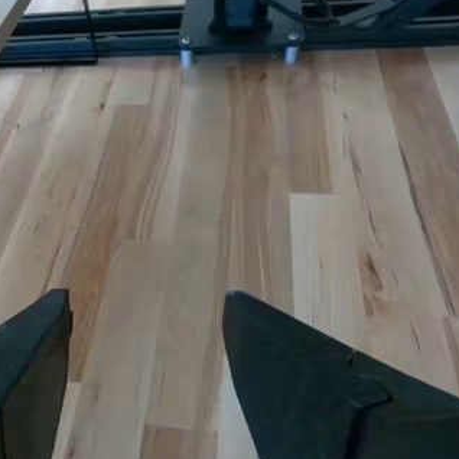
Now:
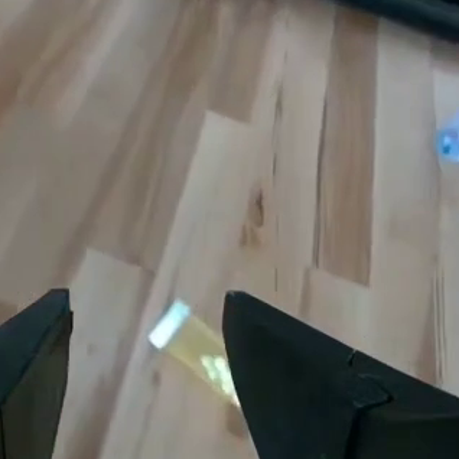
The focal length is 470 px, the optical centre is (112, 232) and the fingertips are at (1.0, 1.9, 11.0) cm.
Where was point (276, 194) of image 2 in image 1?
[384, 251]
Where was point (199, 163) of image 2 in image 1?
[298, 247]
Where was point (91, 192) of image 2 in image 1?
[210, 303]
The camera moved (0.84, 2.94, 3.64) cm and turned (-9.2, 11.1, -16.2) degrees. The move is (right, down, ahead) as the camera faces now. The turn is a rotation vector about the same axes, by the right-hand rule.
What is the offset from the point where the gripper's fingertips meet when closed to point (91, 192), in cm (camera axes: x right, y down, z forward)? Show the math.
Same point in image 1: (210, 303)
Lens distortion: small
With the camera's turn undone = (210, 303) rotated by (9.2, -11.1, 16.2) degrees = (105, 238)
Parallax in y = 238 - 192 = 46 px
Pixels from centre = 238 - 232 = 6 px
Depth = (focal length × move down - pixels from centre × move ahead) / parallax = (470 × 2.94 - 6 × 3.64) / 46 = (1381.8 - 21.84) / 46 = 1359.96 / 46 = 29.6 cm
Right of the camera = (x - centre x) × depth / focal length = (91 - 112) × 29.6 / 470 = -1.3 cm
Down from the camera = (y - centre y) × depth / focal length = (192 - 232) × 29.6 / 470 = -2.5 cm
From the fingertips = (right, down, depth) - fingertips = (-1.3, -2.5, 29.6) - (1.0, 1.9, 11.0) = (-2.3, -4.4, 18.6) cm
If I closed now, would that point be between the fingertips? no
